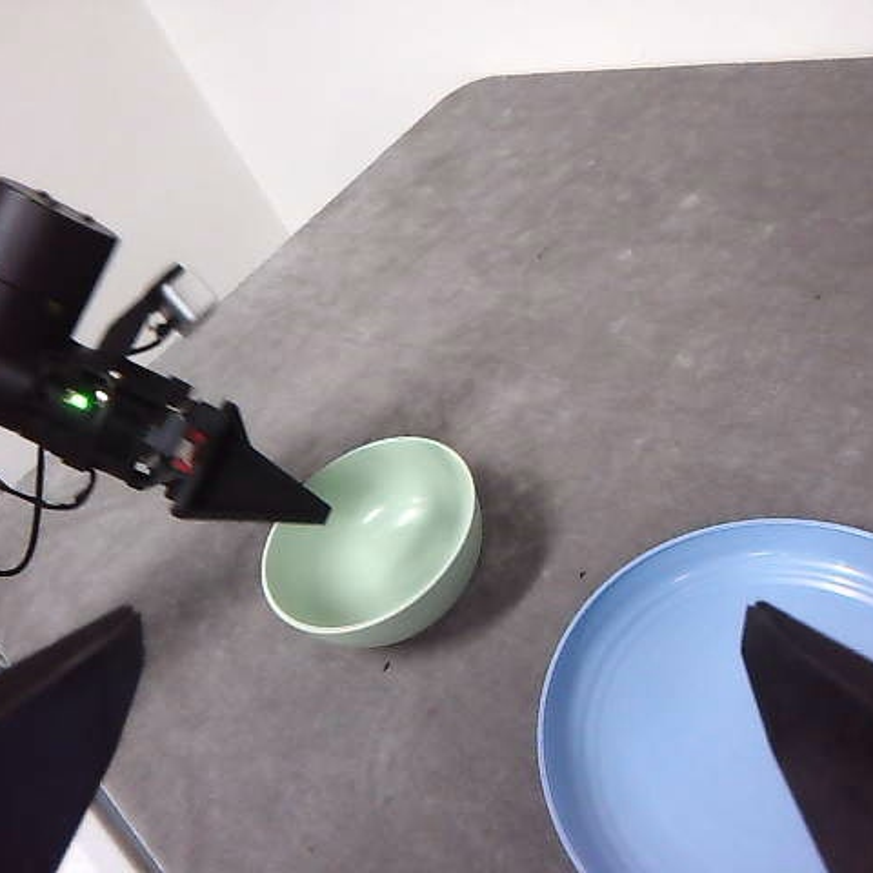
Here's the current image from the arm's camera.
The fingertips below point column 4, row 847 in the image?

no

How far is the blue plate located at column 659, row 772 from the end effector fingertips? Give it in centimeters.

about 28.6 centimeters

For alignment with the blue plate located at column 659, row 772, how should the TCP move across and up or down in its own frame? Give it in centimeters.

right 9.6 centimeters; down 20.0 centimeters

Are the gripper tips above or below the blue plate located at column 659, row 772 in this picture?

above

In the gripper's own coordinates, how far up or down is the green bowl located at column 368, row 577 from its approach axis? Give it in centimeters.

down 19.8 centimeters

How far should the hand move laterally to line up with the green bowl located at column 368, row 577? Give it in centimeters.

left 4.7 centimeters

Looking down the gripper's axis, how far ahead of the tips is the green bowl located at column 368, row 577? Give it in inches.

about 13.5 inches

